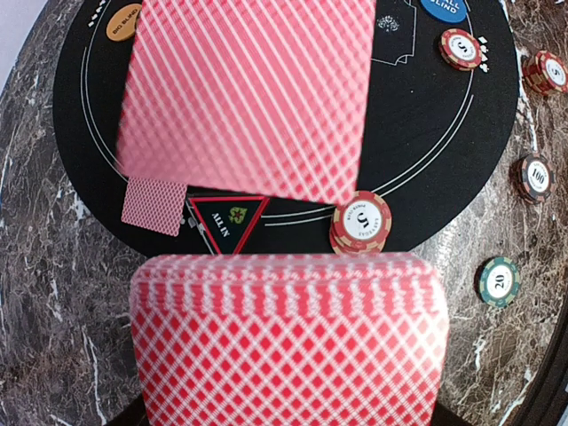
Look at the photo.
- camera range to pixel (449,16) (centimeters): 20.7
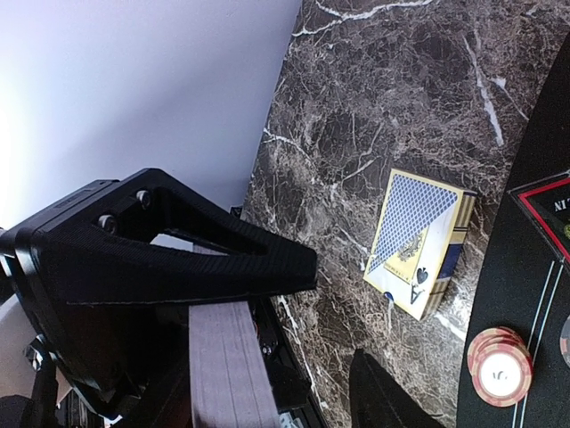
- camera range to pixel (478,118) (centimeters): 16.3
